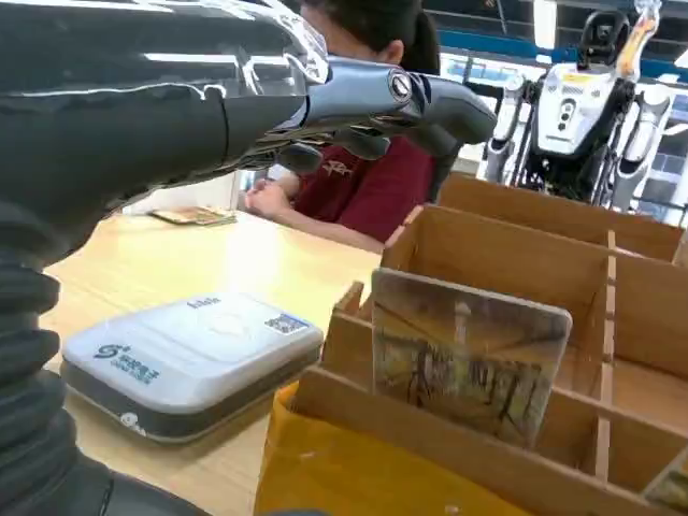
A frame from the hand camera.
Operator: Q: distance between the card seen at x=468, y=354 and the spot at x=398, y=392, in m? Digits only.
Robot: 0.030
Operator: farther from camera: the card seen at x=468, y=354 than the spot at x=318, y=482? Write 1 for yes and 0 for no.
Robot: 0
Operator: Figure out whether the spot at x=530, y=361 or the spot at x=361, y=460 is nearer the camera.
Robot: spot at x=530, y=361
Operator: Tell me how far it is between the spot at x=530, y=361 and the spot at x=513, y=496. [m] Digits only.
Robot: 0.042
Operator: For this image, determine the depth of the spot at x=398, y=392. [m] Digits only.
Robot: 0.145
